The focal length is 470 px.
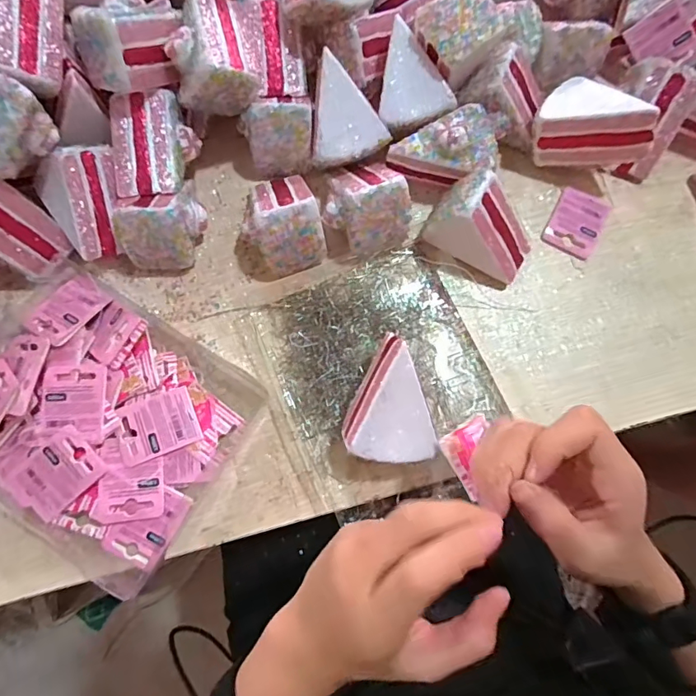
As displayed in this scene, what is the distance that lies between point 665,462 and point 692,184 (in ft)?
1.802

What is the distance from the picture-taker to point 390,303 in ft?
1.322

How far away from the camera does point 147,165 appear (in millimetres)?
360

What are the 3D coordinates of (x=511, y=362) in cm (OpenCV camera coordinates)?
(13.8, 1.1, 40.6)

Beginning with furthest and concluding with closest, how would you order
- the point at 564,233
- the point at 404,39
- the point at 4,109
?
the point at 564,233
the point at 404,39
the point at 4,109

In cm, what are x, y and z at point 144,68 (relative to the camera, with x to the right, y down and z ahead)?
(-15.6, -21.4, 34.1)

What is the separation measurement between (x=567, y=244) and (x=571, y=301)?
5.3 cm

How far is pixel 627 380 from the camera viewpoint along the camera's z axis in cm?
41.1

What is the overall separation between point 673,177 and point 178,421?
49.2 centimetres

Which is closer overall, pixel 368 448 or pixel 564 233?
pixel 368 448

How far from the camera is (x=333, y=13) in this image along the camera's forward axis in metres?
0.358

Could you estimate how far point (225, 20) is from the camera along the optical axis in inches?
13.97

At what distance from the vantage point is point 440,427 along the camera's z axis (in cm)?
38.9

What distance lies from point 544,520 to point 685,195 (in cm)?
36.7

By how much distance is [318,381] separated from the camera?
38.4 centimetres

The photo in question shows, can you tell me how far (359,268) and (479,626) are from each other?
0.908ft

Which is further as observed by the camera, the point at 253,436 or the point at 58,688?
the point at 58,688

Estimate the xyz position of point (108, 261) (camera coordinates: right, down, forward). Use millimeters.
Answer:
(-212, -77, 400)

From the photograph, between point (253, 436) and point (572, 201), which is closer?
point (253, 436)

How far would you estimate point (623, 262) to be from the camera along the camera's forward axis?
0.425 m

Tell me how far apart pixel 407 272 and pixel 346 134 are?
126 mm

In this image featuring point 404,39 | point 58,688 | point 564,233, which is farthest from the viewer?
point 58,688

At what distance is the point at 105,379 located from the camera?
13.81 inches
